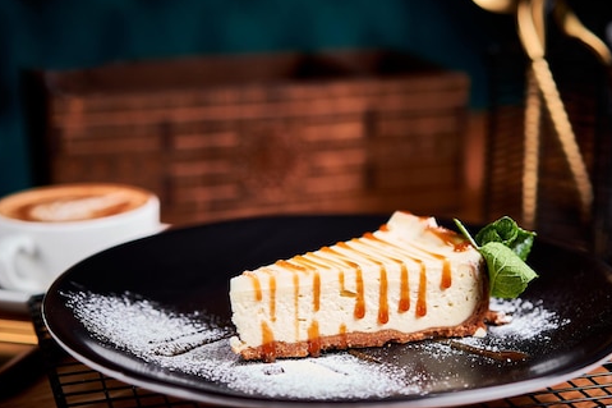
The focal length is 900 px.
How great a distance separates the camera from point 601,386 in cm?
52

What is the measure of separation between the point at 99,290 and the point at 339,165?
0.51 m

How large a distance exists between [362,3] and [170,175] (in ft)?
2.44

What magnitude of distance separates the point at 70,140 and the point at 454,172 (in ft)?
1.57

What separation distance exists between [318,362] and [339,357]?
0.05ft

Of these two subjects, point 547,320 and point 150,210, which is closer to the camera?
point 547,320

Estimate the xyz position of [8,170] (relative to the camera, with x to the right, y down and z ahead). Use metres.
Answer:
(-0.48, -0.05, 1.48)

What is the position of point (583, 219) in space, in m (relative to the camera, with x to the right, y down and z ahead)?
(0.27, 0.01, 0.85)

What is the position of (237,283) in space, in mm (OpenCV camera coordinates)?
(-46, 53, 606)

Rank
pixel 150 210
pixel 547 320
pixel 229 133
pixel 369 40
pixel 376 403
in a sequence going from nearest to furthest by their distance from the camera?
pixel 376 403 < pixel 547 320 < pixel 150 210 < pixel 229 133 < pixel 369 40

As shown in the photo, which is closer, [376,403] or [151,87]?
[376,403]

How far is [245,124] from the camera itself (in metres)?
1.06

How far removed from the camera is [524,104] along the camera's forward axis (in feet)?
3.03

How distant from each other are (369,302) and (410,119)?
0.54 metres

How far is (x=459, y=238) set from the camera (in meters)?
0.65

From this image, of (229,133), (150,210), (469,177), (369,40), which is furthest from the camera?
(369,40)

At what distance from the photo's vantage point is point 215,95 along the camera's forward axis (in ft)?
3.43

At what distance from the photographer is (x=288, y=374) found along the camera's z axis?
55 centimetres

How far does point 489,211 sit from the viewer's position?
0.94 meters

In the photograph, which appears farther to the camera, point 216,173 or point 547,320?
point 216,173

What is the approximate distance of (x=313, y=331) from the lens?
0.61m

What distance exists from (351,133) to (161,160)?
0.23m

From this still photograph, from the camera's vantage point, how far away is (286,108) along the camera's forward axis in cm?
107
